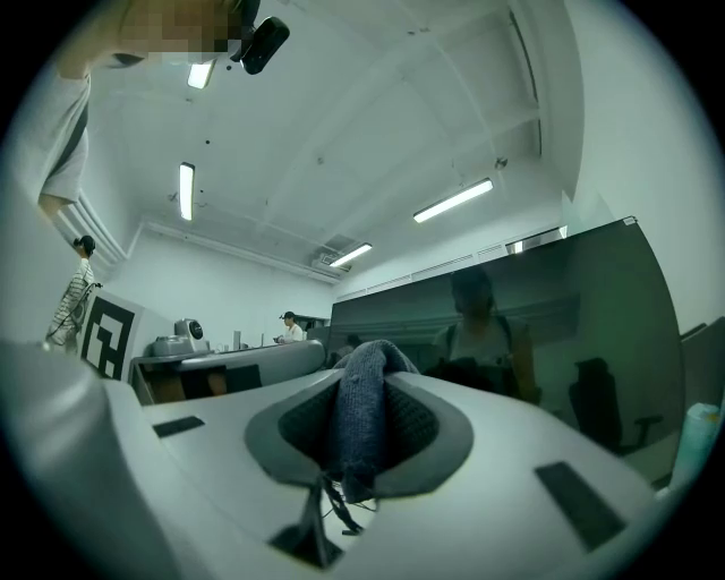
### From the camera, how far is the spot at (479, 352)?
~19.0 cm.

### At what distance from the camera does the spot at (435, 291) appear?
~26.1 cm.

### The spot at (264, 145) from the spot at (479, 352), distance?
~290.8 cm.

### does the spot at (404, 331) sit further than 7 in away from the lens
Yes.

